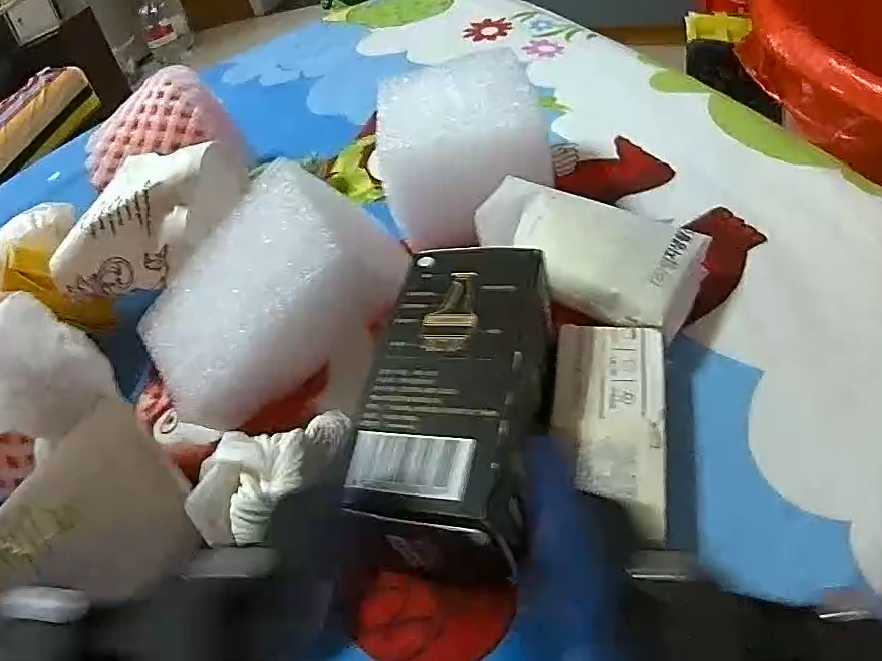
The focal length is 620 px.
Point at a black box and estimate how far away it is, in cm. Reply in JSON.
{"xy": [452, 405], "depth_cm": 14.1}
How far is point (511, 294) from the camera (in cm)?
16.2
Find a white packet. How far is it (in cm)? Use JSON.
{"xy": [625, 270], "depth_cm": 18.1}
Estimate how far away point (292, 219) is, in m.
0.179
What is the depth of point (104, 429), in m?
0.147
